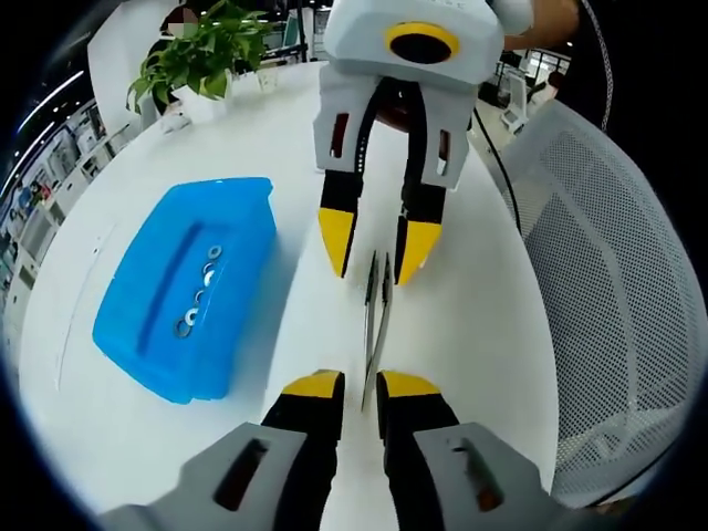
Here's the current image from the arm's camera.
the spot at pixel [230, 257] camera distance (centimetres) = 12.5
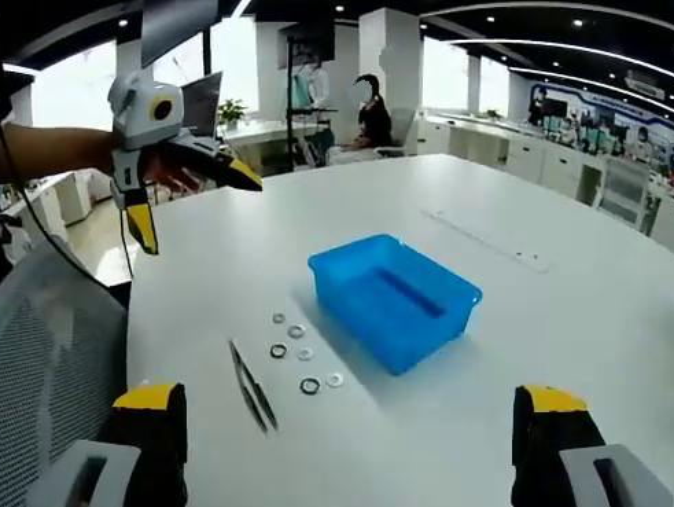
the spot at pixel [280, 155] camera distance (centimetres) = 251.4
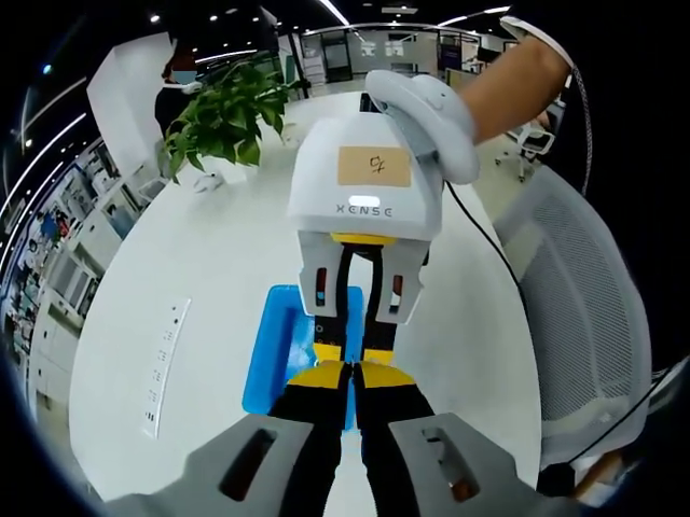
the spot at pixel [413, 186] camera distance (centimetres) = 7.3
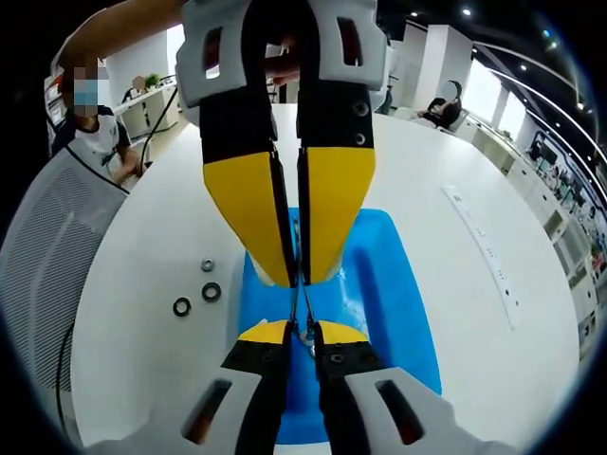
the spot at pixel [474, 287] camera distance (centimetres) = 18.0
